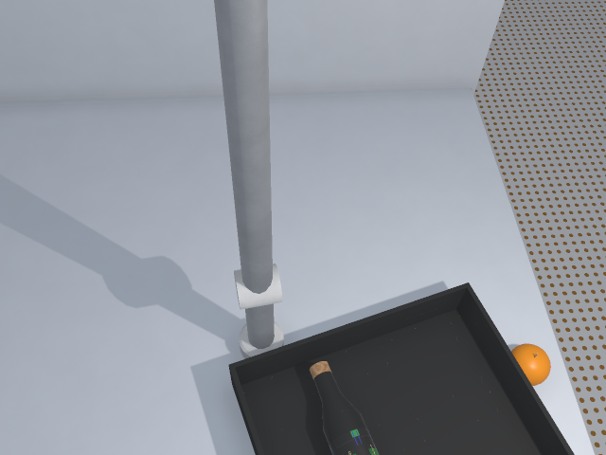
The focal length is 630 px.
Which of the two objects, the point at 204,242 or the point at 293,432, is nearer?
the point at 293,432

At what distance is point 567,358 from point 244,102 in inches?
58.89

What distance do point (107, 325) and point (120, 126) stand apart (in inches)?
17.80

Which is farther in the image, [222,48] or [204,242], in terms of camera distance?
[204,242]

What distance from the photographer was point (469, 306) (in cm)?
100.6

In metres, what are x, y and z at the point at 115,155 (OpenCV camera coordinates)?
(-0.369, -0.141, 1.236)

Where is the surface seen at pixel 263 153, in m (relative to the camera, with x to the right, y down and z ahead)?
(-0.038, -0.072, 0.607)

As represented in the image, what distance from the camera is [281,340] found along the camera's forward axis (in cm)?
97.9

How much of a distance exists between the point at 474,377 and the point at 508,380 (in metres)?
0.055

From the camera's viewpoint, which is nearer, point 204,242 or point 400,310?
point 400,310

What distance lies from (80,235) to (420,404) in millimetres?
654

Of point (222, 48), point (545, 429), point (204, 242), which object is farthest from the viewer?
point (204, 242)

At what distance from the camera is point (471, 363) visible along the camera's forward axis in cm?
99.7

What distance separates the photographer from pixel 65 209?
1.158 meters

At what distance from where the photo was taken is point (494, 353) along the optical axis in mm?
968

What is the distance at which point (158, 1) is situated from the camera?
45.19 inches

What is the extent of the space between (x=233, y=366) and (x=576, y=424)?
52.6 cm

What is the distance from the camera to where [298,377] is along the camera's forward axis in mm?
976

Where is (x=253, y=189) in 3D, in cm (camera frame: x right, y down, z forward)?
(-5.1, -3.9, 64.3)

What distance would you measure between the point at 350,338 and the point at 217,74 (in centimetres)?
63.4

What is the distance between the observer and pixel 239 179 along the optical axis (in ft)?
2.084

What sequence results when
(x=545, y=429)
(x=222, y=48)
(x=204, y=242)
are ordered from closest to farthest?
1. (x=222, y=48)
2. (x=545, y=429)
3. (x=204, y=242)

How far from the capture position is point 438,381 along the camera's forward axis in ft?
3.209
